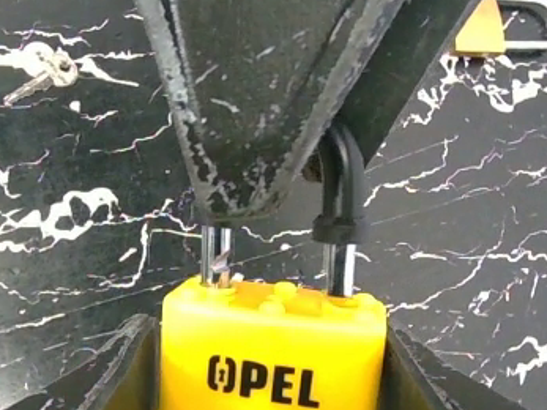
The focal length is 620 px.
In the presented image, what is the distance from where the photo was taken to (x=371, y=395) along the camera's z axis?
0.378 feet

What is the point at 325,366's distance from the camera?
0.11m

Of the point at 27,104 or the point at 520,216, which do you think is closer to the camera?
the point at 27,104

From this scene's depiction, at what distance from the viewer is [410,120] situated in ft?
1.42

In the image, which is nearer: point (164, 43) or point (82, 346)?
point (164, 43)

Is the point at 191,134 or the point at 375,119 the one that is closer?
the point at 191,134

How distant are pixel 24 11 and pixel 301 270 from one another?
0.728 feet

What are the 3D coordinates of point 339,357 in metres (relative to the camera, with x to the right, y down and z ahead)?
(0.012, 0.028, 0.114)

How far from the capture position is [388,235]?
404 millimetres

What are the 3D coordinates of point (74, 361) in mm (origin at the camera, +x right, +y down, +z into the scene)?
(-105, 83, 322)

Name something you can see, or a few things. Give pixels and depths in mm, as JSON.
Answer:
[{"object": "yellow padlock", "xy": [270, 382], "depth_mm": 114}, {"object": "brass padlock", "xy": [506, 21], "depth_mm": 489}]

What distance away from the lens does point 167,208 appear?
36.0 centimetres

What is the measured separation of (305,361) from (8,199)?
0.27 metres

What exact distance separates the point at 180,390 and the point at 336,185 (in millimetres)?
50

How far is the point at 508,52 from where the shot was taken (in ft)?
1.58

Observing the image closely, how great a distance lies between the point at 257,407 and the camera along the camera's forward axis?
0.376ft

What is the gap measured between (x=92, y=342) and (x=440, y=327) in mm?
219

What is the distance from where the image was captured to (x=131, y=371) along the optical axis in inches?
4.37
